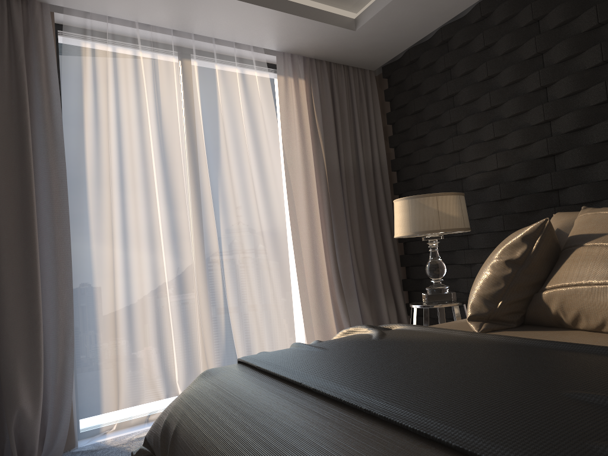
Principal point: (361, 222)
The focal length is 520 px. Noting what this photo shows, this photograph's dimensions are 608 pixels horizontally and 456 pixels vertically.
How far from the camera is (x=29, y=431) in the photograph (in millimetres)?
2519

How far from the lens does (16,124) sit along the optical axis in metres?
2.78

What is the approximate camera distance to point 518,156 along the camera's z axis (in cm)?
321

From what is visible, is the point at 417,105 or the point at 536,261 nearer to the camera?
the point at 536,261

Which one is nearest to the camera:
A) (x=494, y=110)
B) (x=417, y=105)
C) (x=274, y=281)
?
(x=494, y=110)

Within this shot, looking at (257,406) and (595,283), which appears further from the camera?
(595,283)

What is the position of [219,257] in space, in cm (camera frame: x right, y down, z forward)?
(-93, 23, 345)

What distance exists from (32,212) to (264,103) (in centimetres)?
173

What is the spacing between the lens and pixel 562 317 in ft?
5.60

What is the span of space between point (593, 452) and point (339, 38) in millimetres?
3512

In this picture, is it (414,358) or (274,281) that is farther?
(274,281)

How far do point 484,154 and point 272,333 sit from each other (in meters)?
1.91

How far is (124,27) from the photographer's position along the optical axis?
10.7 ft

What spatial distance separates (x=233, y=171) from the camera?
3644mm

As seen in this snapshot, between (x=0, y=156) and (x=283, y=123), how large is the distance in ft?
5.92

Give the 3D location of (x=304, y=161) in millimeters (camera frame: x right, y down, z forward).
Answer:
(-434, -468, 3969)

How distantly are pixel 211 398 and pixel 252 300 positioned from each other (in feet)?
6.87

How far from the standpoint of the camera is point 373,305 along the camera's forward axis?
4.17 metres

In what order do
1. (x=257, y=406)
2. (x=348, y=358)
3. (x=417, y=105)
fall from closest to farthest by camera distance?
(x=257, y=406) → (x=348, y=358) → (x=417, y=105)

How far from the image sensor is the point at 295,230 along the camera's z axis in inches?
152

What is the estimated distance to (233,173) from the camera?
3.64m

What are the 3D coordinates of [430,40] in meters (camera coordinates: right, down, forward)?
(0.52, -1.36, 3.91)

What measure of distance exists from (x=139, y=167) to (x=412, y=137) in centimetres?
201
